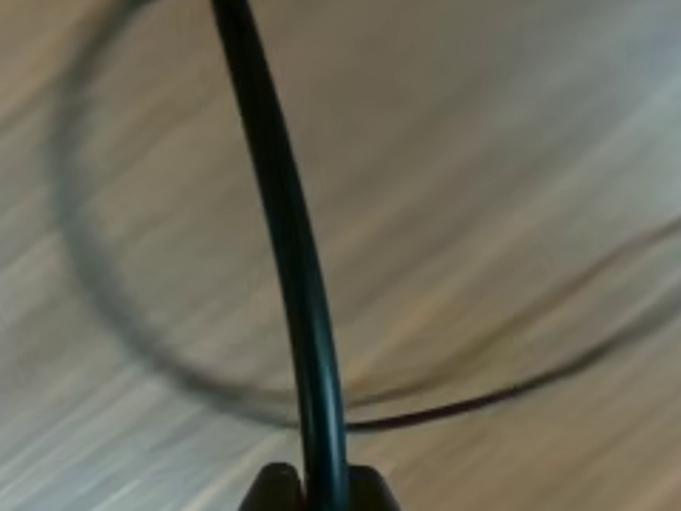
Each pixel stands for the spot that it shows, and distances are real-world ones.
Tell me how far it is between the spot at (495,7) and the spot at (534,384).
11.8 centimeters
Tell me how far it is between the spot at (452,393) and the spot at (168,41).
13.5 centimeters
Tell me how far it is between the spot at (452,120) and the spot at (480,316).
6.2 centimeters
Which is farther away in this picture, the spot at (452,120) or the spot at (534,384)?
the spot at (534,384)
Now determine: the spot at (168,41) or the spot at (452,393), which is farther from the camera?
the spot at (452,393)
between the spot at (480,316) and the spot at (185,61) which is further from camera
the spot at (480,316)
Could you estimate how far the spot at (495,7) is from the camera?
23.9 centimeters
